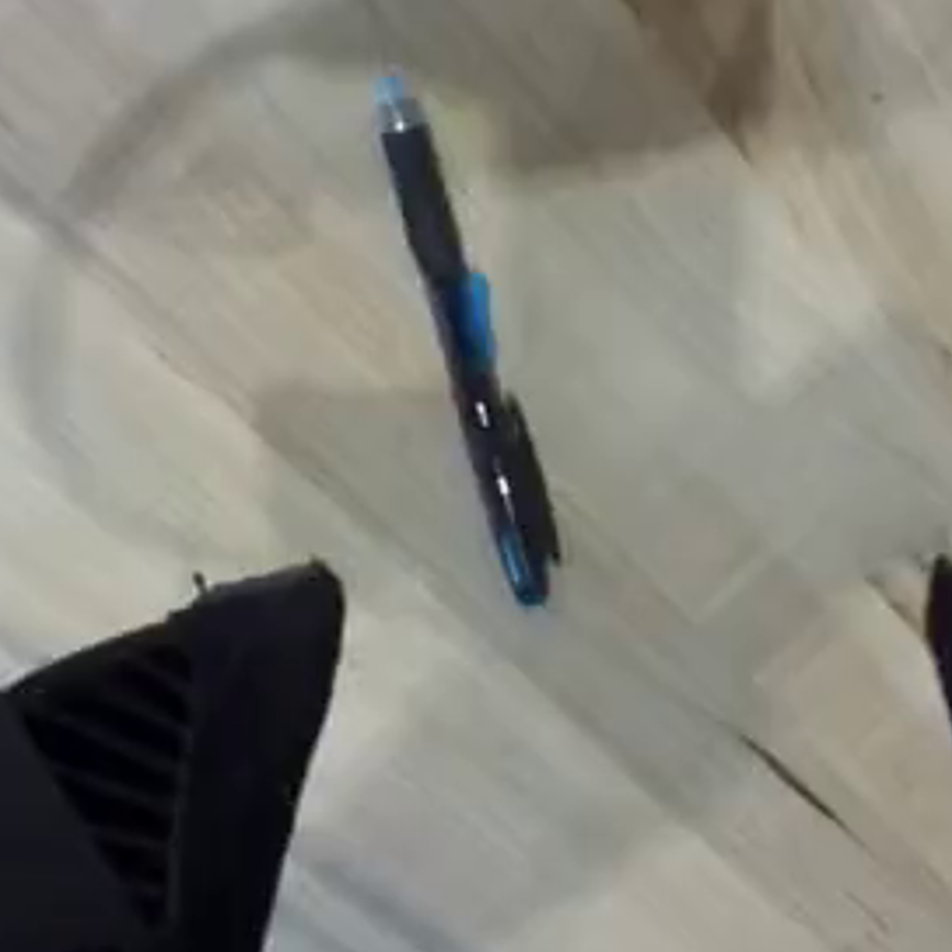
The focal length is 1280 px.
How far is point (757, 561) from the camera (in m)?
0.361
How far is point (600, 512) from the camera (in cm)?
34.7
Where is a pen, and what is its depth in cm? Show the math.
Pixel: (498, 449)
Endpoints: (393, 74), (543, 599)
Size in pixels = √((543 - 393)² + (599 - 74)²) = 546 px
Real size ≈ 13.7 cm
Depth = focal length · real size / size in pixels = 1280 · 13.7 / 546 = 32.1 cm
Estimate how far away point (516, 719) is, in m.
0.368
